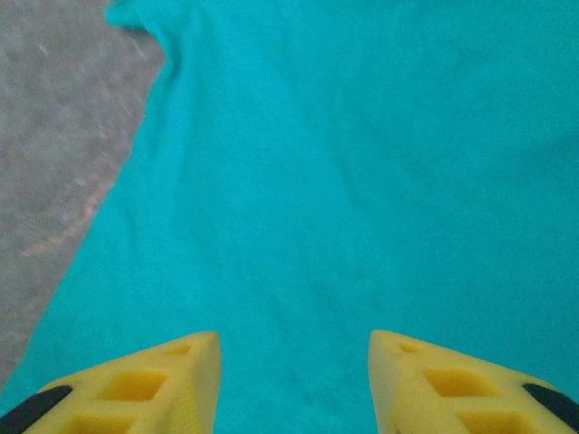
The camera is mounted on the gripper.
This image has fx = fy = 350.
the teal cloth at (350, 167) gripper-relative location = 35 mm right, 2 mm up, 144 mm forward
